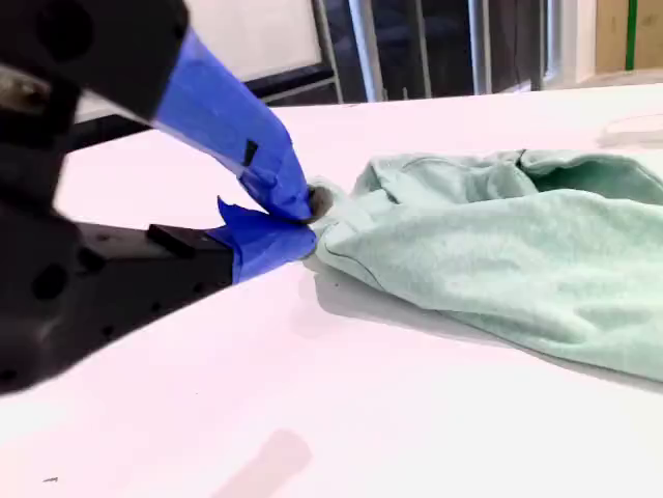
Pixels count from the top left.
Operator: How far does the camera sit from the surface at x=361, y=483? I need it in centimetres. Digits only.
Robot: 11.3
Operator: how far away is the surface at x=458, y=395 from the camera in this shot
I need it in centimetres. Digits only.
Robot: 13.1
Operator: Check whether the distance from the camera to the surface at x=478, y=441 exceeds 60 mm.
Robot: Yes.
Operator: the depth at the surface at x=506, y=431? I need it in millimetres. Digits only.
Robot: 118
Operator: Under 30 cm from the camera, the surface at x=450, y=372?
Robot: Yes.
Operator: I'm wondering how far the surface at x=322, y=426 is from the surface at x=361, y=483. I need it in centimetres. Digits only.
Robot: 2.2
